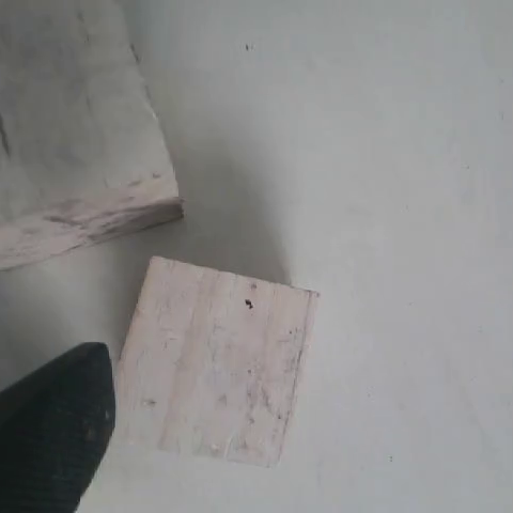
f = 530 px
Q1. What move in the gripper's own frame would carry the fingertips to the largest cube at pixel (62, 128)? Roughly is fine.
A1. left: 0.08 metres, up: 0.05 metres, forward: 0.06 metres

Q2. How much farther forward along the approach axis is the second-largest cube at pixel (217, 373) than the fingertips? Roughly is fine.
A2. approximately 0.04 metres

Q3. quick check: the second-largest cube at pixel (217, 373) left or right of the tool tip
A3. left

